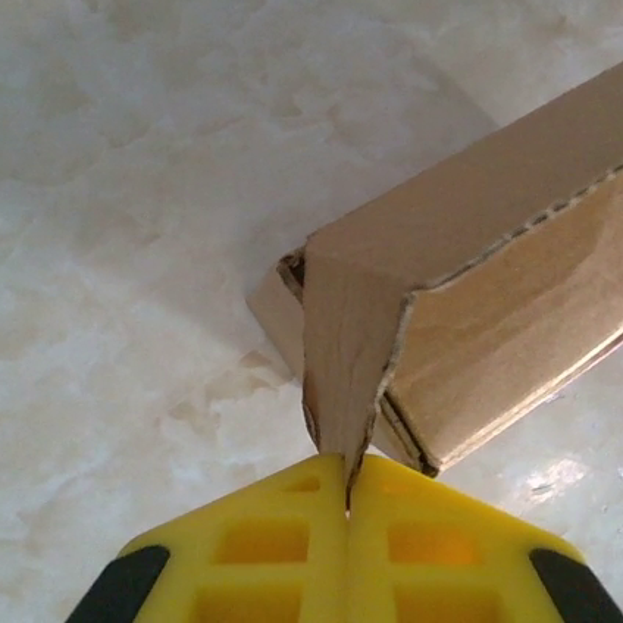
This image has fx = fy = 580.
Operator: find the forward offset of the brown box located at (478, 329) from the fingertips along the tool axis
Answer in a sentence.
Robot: The along-axis distance from the fingertips to the brown box located at (478, 329) works out to 2.7 cm.
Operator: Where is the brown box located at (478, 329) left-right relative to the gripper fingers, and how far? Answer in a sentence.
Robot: The left/right gap between the gripper fingers and the brown box located at (478, 329) measures 2.5 cm right.
